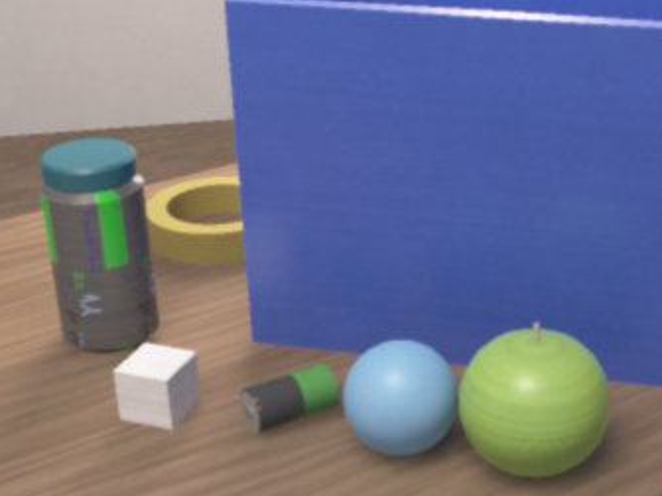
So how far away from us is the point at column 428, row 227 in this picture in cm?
roughly 78.3cm
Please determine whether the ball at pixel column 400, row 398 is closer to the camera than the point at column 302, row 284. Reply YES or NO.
YES
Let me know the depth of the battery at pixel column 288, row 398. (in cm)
roughly 75.3cm
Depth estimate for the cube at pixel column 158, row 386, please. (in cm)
roughly 75.7cm
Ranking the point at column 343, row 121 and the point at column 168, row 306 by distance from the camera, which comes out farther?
the point at column 168, row 306
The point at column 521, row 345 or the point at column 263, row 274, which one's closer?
the point at column 521, row 345
